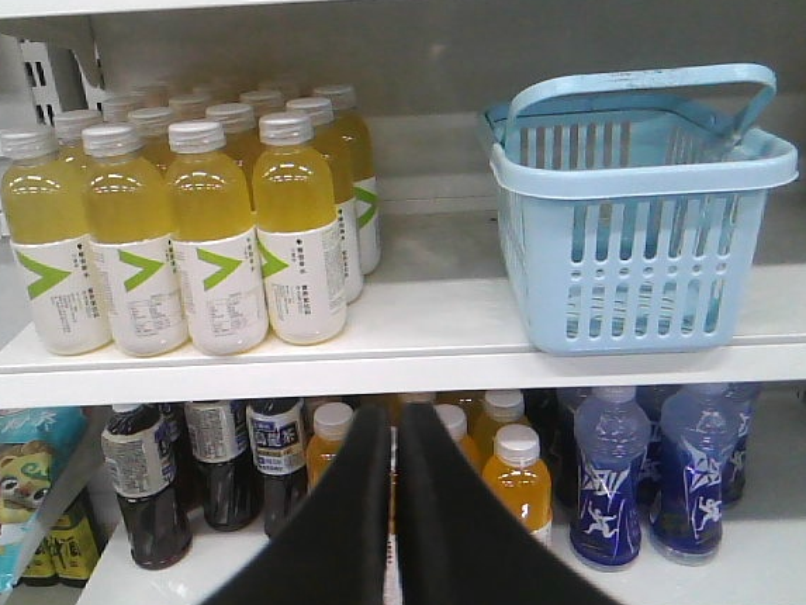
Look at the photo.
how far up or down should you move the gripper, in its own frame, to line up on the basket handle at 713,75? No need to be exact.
Up: 0.03 m
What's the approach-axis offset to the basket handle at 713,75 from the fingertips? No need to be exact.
About 0.36 m
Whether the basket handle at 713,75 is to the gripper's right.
Yep
